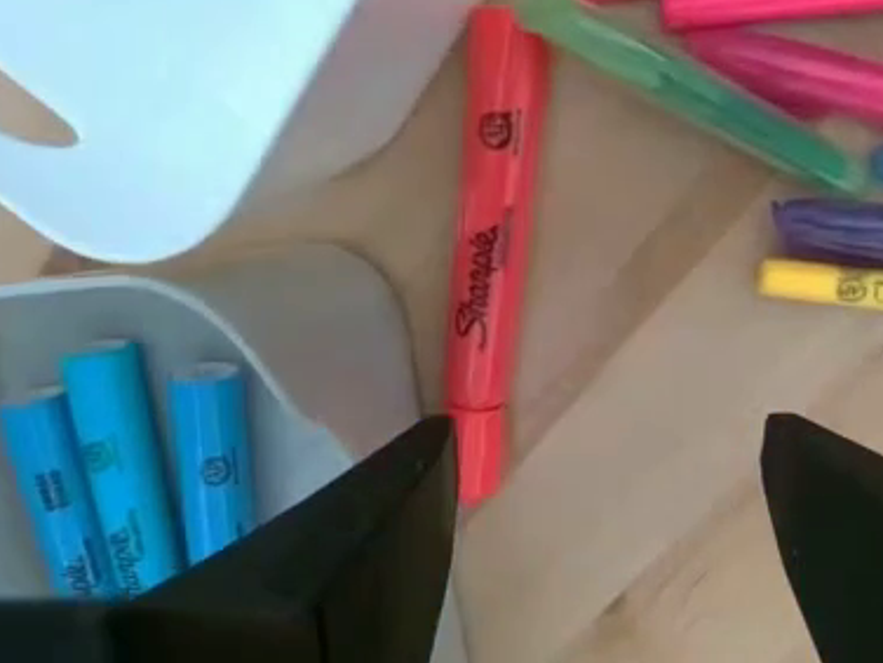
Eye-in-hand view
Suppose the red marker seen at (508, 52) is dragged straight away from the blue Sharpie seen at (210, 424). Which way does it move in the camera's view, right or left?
right
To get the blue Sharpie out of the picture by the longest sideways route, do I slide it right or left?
right
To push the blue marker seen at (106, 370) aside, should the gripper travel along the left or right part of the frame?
left
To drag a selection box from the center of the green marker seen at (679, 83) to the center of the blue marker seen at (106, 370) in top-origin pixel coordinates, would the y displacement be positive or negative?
positive
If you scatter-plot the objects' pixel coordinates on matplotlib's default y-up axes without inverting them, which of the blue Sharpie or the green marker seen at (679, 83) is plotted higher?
the blue Sharpie
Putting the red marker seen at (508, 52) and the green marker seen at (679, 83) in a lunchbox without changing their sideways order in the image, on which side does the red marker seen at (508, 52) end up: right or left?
left
